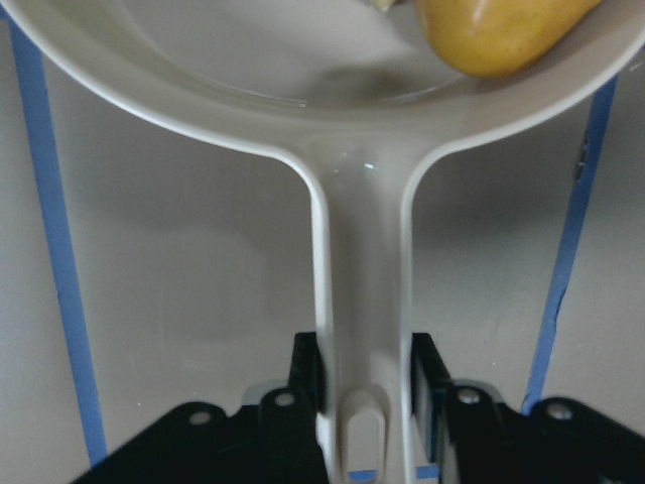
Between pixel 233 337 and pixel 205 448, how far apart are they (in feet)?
0.441

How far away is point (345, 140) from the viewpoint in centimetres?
14.8

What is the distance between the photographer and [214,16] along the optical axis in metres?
0.174

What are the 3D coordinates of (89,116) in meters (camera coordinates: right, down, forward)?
(-0.097, -0.050, 0.188)

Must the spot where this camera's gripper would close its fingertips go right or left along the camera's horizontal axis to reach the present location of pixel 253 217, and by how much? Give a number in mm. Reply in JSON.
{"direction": "left", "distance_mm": 46}

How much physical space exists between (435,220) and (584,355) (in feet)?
0.406

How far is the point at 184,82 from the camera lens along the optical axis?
0.176 m

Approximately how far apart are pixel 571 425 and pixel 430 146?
0.266 feet

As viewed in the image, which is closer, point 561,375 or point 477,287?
point 477,287

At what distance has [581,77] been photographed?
14.5 cm

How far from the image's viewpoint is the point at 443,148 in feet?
0.453

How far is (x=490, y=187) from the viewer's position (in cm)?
22.0

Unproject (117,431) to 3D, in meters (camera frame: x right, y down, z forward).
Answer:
(-0.110, 0.097, 0.241)

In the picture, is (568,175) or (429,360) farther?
(568,175)

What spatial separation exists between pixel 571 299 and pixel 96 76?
9.34 inches

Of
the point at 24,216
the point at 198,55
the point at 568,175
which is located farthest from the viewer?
the point at 568,175

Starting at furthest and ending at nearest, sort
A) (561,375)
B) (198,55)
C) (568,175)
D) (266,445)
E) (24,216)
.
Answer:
(561,375) > (568,175) > (24,216) > (198,55) > (266,445)

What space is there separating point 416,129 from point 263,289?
0.360ft

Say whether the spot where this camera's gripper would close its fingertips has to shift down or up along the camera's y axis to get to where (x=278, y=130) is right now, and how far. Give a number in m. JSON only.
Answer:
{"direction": "up", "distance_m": 0.076}

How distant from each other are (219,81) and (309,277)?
0.314ft

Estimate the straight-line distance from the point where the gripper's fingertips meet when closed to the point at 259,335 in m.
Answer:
0.087

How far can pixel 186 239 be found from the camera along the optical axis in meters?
0.211

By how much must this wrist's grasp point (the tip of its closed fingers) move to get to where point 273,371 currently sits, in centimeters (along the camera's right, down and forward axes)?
(-4.1, 2.8, 8.1)

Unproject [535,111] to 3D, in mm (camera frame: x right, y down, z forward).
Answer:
(61, -39, 141)

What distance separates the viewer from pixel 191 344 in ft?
0.752

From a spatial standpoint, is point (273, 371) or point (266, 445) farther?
point (273, 371)

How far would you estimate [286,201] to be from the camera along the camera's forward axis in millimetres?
210
